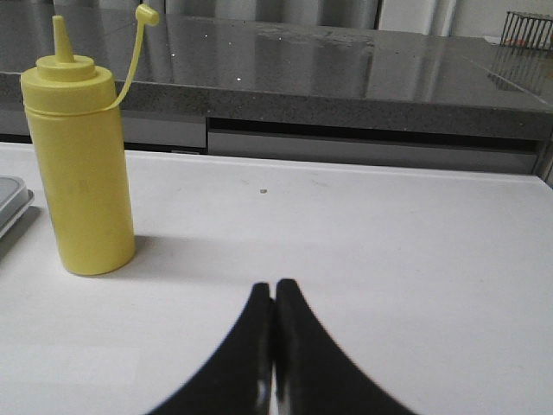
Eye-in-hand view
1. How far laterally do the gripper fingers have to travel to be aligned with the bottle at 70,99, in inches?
left by 5.6 in
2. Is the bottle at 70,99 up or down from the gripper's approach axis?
up
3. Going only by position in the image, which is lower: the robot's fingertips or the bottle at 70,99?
the robot's fingertips
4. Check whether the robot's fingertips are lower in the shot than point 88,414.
no
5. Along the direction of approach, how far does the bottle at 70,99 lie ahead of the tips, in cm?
about 19.5 cm
